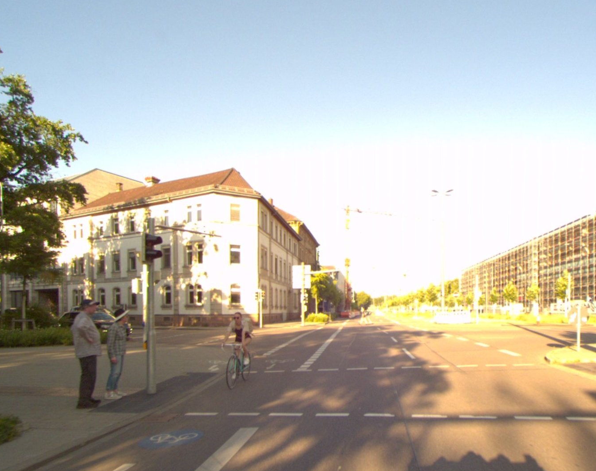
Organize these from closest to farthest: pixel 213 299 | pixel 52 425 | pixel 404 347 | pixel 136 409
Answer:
pixel 52 425 → pixel 136 409 → pixel 404 347 → pixel 213 299

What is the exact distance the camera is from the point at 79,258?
49915 millimetres

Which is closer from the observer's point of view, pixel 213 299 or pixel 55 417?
pixel 55 417

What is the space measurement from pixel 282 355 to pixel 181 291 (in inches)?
1075

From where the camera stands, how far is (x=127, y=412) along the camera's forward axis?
719cm

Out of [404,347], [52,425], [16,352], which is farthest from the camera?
[16,352]

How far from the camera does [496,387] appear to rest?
23.6ft

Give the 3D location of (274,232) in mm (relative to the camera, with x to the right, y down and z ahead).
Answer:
(-2159, -97, 46855)

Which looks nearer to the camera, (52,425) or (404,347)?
(52,425)

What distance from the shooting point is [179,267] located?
4044cm

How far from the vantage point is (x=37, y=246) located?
66.3 ft

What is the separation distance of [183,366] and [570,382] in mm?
10473

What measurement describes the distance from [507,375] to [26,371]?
12590mm

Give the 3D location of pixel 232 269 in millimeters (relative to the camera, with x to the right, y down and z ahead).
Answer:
(-5555, 3219, 38216)

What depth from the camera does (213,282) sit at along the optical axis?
37.6 meters

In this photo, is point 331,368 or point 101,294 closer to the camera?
point 331,368

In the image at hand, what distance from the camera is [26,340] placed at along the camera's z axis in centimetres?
1821

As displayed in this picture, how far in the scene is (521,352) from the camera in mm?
12128

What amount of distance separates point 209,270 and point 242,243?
3.79 m

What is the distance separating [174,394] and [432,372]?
19.5ft

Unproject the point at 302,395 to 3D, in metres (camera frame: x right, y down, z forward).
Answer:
(0.10, 3.14, 7.64)

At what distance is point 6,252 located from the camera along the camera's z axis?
19.3 m

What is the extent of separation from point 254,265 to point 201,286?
5.19 metres
